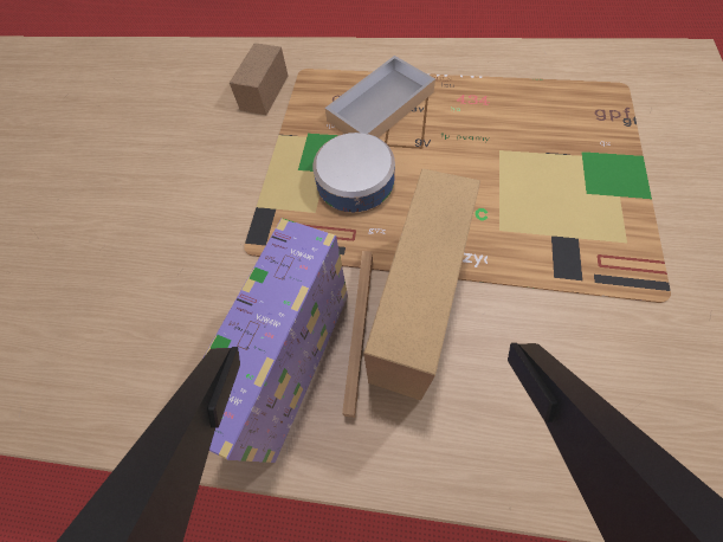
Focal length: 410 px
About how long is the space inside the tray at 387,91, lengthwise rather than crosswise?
approx. 11.2 cm

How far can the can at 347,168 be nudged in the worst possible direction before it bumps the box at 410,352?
approx. 4.8 cm

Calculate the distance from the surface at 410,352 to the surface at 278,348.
approx. 8.2 cm

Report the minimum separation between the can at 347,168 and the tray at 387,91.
approx. 0.7 cm

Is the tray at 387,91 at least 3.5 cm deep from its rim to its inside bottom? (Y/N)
N

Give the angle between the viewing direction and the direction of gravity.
approx. 25 deg

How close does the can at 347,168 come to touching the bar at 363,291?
approx. 5.4 cm

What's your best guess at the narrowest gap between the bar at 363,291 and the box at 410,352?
approx. 0.8 cm

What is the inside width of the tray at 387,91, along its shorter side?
approx. 5.8 cm

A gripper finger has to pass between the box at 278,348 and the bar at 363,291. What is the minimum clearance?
approx. 1.0 cm

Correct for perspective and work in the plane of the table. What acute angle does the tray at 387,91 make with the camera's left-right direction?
approx. 45 deg

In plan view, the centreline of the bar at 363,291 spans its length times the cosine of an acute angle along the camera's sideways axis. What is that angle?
approx. 84 deg

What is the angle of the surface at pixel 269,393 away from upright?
approx. 0 deg

